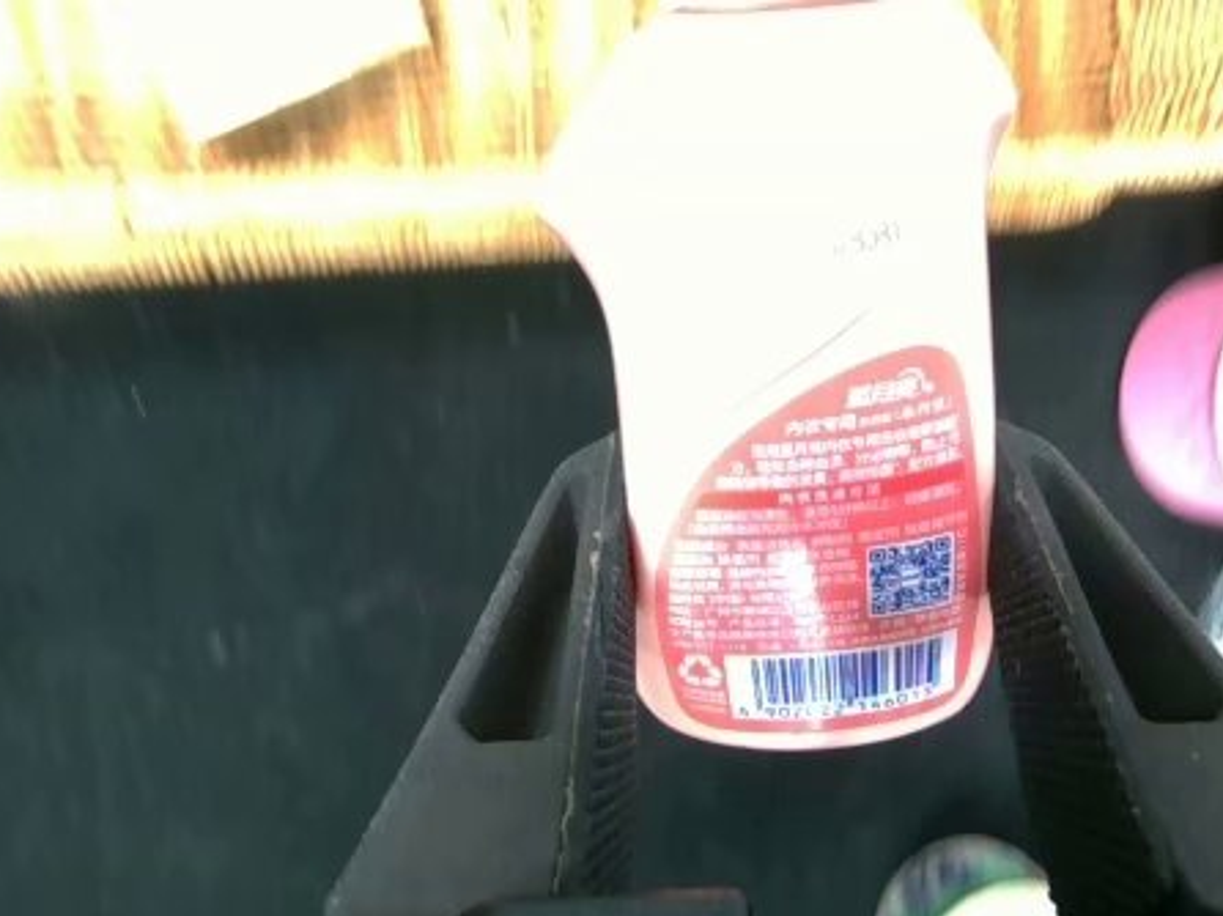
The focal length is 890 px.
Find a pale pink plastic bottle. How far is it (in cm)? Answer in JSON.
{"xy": [766, 179], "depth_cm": 8.5}
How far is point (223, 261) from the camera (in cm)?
23.2
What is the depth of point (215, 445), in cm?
24.1
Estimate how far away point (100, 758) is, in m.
0.242
